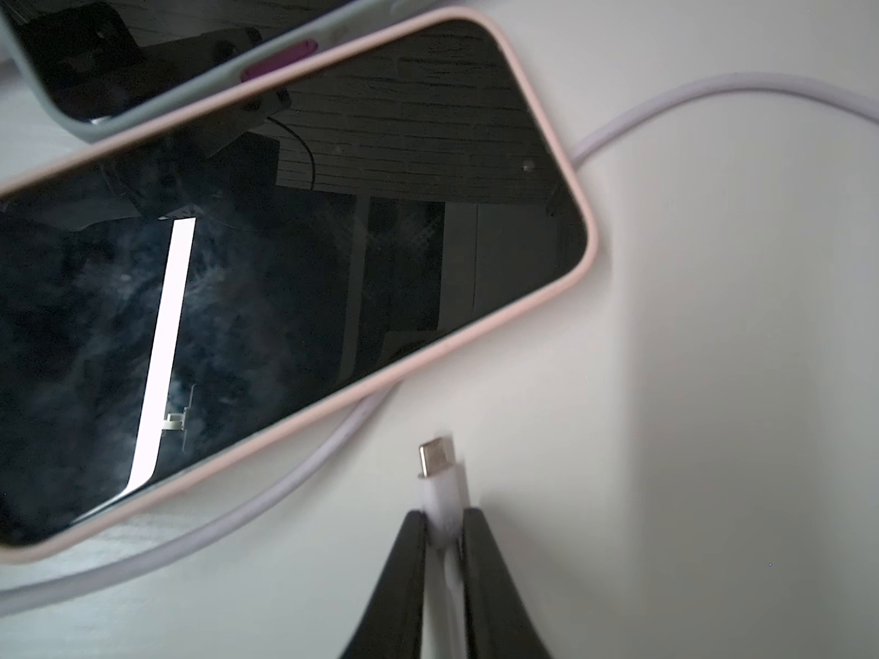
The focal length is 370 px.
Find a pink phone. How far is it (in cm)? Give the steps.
Location: (202, 282)
Edge pixels: (158, 117), (301, 426)
Size in pixels = √((301 - 158)² + (426 - 117)²) = 340 px
Actual size ≈ 8.2 cm
Depth = focal length · actual size / size in pixels = 370 · 8.2 / 340 = 8.9 cm
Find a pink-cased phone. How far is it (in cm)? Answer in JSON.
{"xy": [11, 554], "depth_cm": 8.0}
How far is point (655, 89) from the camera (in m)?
0.121
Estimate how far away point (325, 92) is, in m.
0.101
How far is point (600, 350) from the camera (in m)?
0.110
